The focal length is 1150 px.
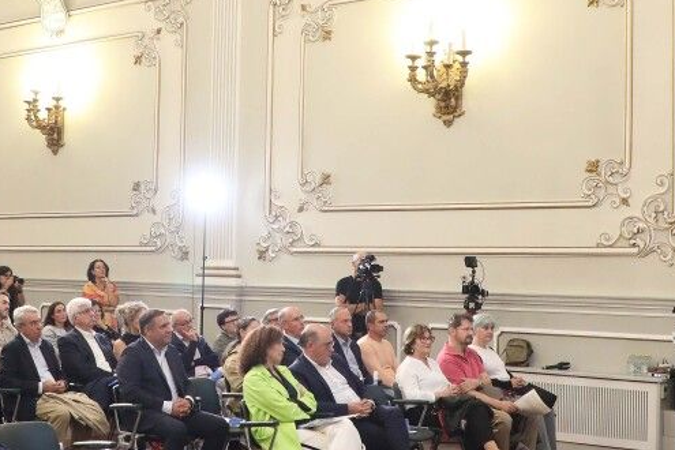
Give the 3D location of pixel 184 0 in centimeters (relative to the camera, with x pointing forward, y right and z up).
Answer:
(1013, -135, 198)

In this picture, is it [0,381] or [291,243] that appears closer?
[0,381]

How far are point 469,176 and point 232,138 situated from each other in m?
2.22

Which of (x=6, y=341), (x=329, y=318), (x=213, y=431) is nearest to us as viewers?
(x=213, y=431)

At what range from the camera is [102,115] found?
10716 mm

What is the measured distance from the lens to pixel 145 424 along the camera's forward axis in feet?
20.2

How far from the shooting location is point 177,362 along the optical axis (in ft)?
22.0

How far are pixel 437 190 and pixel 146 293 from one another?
9.77ft

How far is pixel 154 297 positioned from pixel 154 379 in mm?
3946

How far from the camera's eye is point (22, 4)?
11.4 meters

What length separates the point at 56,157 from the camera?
11.0 m

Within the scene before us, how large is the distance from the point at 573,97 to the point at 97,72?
15.3 ft

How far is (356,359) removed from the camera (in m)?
6.87

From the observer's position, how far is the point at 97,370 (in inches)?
274

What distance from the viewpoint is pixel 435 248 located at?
8.68m

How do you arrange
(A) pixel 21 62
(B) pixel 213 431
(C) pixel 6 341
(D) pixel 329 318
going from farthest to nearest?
(A) pixel 21 62
(D) pixel 329 318
(C) pixel 6 341
(B) pixel 213 431

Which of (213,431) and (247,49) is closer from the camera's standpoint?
(213,431)

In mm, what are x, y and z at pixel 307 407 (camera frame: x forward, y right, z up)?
(5854, -157, -921)

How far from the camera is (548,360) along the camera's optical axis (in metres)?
8.17

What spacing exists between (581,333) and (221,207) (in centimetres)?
328

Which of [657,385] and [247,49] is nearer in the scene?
[657,385]

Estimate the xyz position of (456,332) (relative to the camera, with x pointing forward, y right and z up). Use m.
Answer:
(7.01, 0.70, -0.64)

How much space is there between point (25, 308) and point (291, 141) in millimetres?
3374
